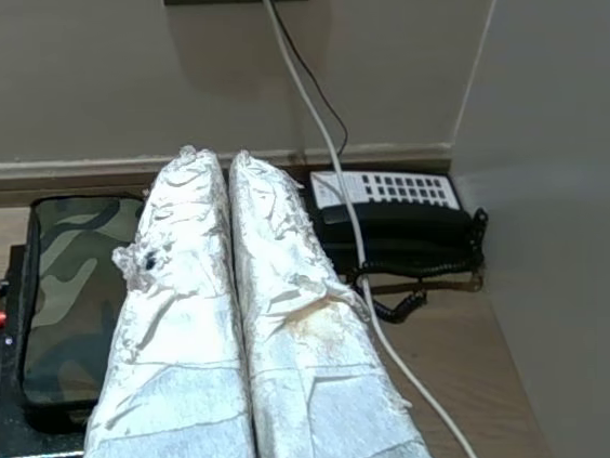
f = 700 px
[INFO] far object the surface at column 375, row 122 vs the surface at column 1, row 343: the surface at column 375, row 122
[INFO] nearer to lens (the surface at column 70, row 417 / the surface at column 389, row 36): the surface at column 70, row 417
[INFO] the surface at column 334, row 243 camera depth: 94.3 cm
